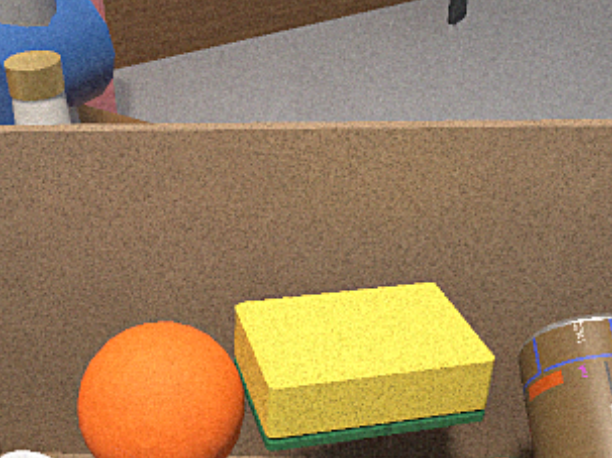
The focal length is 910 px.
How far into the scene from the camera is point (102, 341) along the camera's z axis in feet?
1.644

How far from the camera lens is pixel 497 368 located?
1.670ft

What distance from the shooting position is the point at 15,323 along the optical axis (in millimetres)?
495

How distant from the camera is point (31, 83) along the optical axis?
47.4 cm

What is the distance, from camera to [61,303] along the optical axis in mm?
487

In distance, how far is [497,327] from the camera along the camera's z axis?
1.622ft

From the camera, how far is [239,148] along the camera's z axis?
0.438m

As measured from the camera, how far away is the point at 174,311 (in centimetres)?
49.0

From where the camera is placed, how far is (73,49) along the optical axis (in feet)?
1.940
